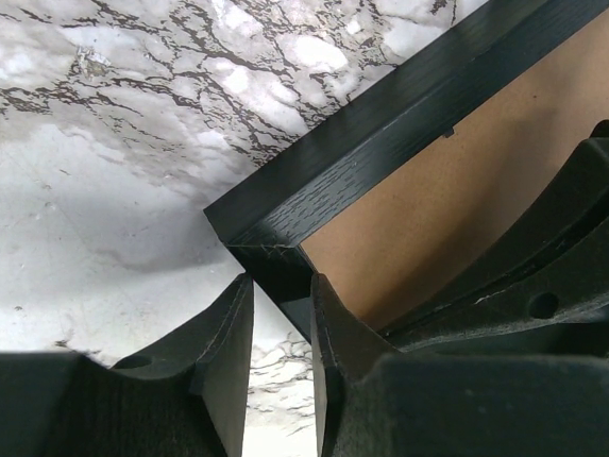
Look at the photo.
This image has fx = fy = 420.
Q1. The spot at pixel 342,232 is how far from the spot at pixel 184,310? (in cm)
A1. 6.9 cm

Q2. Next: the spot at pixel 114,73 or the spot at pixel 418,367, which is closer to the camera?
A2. the spot at pixel 418,367

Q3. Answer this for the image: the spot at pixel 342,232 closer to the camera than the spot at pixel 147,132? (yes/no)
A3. no

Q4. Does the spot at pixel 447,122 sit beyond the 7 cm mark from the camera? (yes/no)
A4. yes

